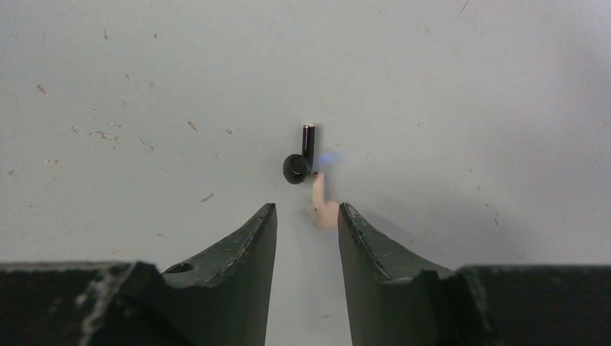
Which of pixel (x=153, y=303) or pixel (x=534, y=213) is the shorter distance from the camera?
Looks like pixel (x=153, y=303).
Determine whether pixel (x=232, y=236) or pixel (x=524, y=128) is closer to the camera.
Pixel (x=232, y=236).
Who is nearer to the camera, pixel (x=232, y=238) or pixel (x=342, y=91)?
Pixel (x=232, y=238) is closer to the camera.
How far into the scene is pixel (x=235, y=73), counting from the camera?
15 cm, roughly.
